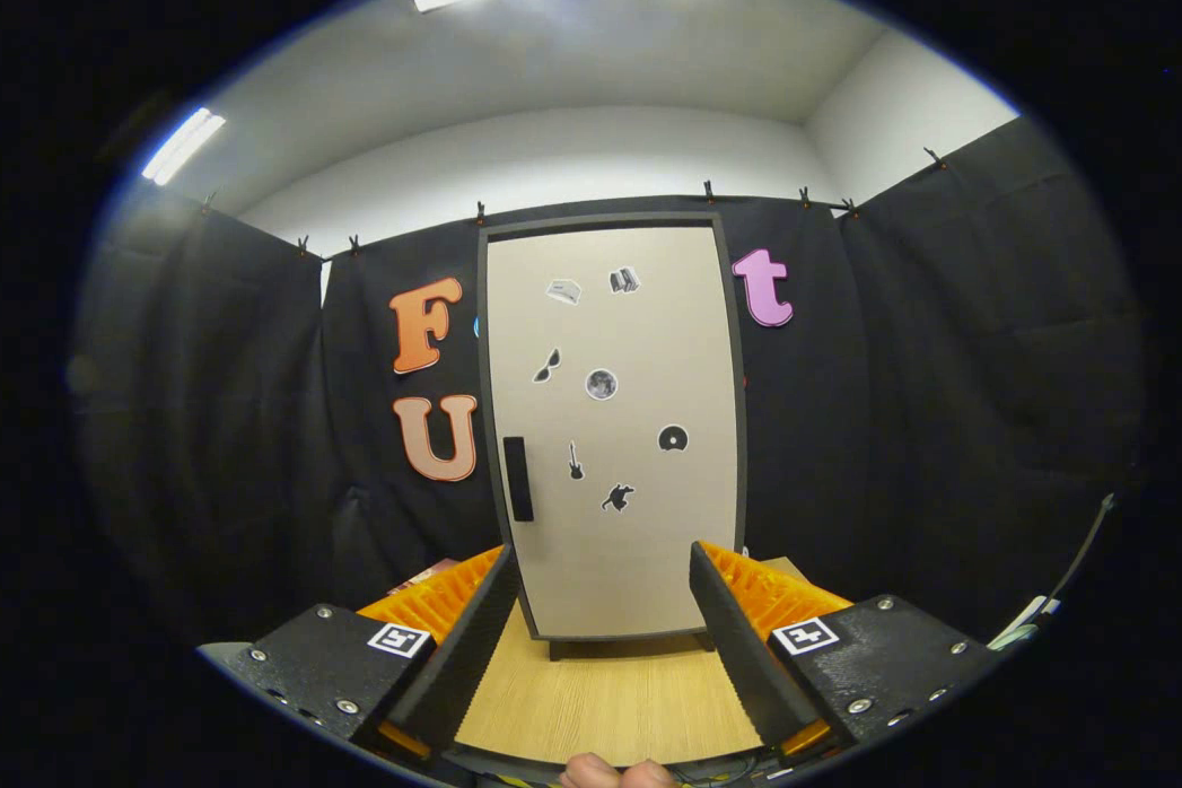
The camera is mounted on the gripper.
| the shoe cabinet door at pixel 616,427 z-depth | 0.518 m. |
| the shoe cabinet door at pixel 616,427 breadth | 0.381 m. |
